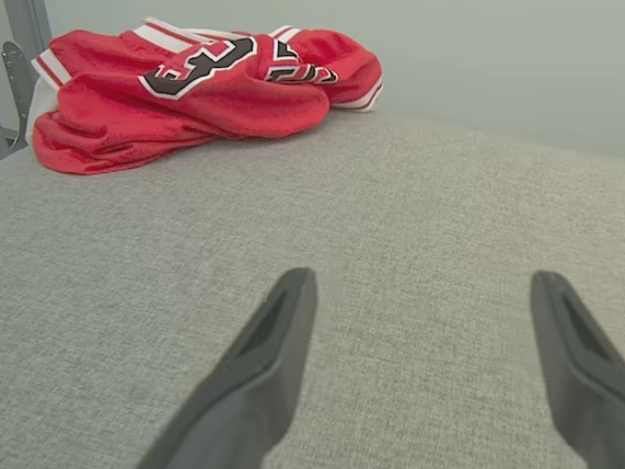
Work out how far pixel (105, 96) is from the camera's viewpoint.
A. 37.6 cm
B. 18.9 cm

A

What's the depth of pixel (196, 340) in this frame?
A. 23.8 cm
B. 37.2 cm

A

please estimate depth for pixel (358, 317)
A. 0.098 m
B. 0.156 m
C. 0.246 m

C

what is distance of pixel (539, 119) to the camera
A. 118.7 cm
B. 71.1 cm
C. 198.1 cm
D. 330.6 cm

B

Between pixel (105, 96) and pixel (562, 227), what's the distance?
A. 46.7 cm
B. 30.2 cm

B

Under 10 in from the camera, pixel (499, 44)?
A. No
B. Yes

A

